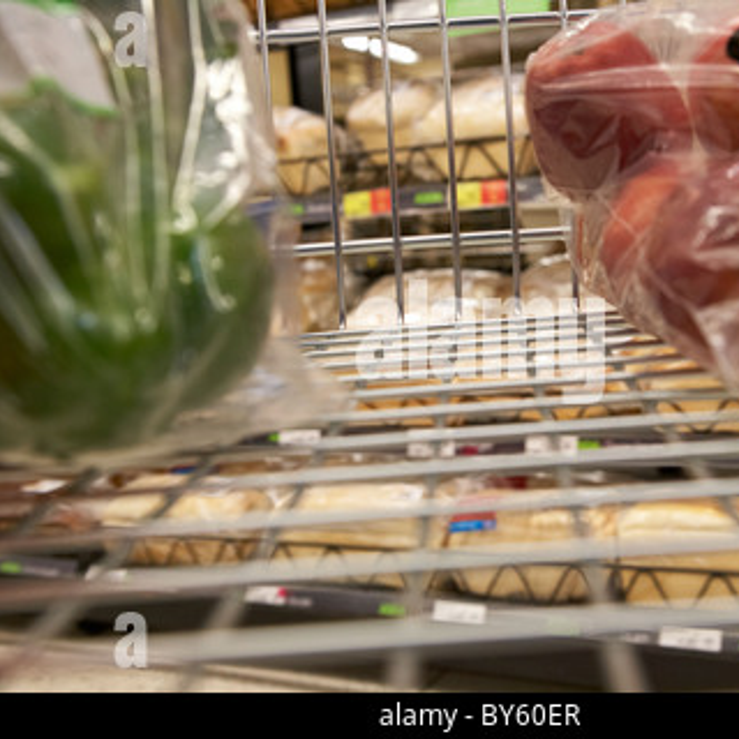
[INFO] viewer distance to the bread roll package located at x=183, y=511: 5 feet
